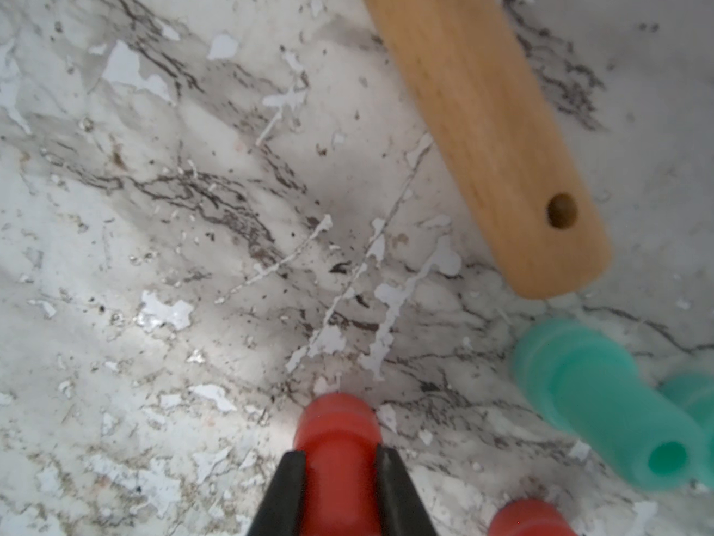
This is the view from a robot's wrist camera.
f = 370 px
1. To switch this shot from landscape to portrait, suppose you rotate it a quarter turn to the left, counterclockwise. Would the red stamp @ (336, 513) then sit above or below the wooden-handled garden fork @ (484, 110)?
Below
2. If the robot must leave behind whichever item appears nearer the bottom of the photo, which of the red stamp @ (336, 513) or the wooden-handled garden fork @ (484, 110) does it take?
The wooden-handled garden fork
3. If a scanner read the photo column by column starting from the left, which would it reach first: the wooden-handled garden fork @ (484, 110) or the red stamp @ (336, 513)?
The red stamp
